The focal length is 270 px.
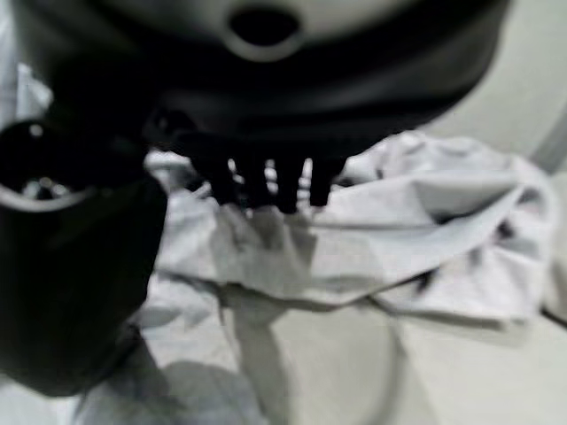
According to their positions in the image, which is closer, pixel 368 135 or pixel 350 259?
pixel 368 135

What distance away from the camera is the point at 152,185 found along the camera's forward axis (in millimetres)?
69

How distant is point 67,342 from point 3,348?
17mm

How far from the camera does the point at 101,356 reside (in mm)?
78

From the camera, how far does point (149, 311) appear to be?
11.6 centimetres

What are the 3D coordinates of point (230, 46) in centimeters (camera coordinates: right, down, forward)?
(-0.9, -3.1, 4.8)

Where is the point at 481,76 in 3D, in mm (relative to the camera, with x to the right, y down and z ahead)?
(46, -33, 62)

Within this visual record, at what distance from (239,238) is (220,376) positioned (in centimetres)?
6.1

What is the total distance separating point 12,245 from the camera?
0.05 m

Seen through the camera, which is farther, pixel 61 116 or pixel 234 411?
pixel 234 411

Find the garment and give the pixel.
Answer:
(417, 239)

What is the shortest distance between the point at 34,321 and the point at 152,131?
0.165ft

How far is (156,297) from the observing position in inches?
4.71

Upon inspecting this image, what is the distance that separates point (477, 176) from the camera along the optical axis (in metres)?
0.17

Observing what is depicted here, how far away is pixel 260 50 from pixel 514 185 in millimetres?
190

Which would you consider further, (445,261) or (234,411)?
(445,261)

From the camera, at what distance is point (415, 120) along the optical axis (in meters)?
0.06

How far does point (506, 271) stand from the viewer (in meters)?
0.16
